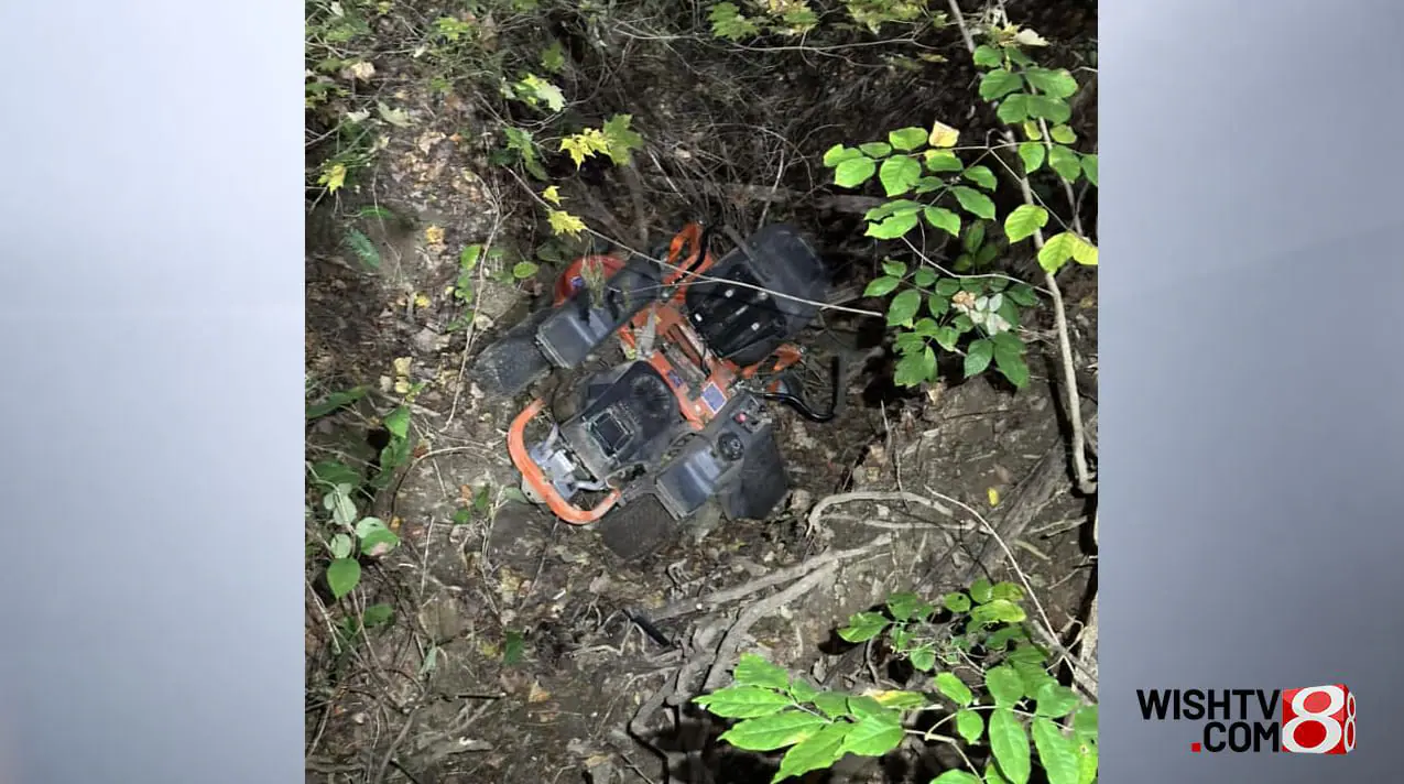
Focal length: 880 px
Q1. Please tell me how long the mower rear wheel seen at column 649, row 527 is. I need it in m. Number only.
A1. 0.48

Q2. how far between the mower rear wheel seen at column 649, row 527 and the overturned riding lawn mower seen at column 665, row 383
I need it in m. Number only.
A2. 0.58

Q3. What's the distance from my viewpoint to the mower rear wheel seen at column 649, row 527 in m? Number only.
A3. 3.52

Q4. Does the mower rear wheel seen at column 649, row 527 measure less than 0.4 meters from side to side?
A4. yep

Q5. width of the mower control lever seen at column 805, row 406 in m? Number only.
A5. 0.26

